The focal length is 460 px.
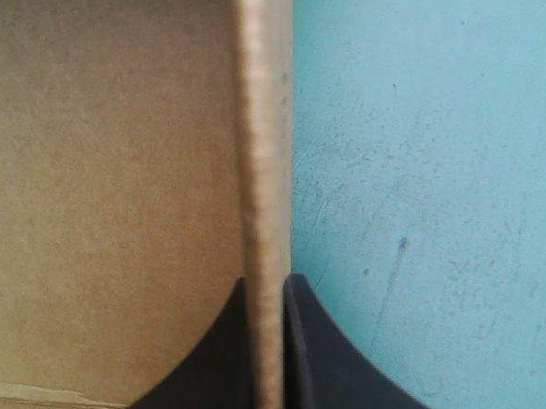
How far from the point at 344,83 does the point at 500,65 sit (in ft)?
0.453

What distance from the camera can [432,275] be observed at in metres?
0.377

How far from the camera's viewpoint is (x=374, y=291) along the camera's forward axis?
0.380 m

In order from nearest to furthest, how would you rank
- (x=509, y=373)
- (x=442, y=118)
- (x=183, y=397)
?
1. (x=183, y=397)
2. (x=509, y=373)
3. (x=442, y=118)

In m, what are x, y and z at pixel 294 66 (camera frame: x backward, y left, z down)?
(-0.445, -0.020, -0.134)

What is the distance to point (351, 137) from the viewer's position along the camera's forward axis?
0.418m

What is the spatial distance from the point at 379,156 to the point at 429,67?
99 millimetres

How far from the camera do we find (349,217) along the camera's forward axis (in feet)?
1.309

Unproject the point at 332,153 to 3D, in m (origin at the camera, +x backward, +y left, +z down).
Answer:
(-0.417, -0.054, -0.046)

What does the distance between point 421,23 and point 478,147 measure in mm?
134

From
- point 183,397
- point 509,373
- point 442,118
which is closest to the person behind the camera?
point 183,397

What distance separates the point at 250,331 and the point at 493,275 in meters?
0.333

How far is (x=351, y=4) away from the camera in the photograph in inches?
17.97

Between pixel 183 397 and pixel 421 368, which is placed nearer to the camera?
pixel 183 397

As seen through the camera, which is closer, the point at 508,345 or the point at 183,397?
the point at 183,397

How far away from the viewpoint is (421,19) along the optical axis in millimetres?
441

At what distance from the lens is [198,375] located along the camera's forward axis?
0.250ft

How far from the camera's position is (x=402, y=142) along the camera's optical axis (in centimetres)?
41.1

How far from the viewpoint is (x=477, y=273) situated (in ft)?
1.224

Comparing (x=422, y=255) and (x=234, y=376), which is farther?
(x=422, y=255)

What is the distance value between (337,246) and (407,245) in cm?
5.6

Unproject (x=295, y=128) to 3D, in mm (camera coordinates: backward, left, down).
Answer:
(-428, -21, -71)
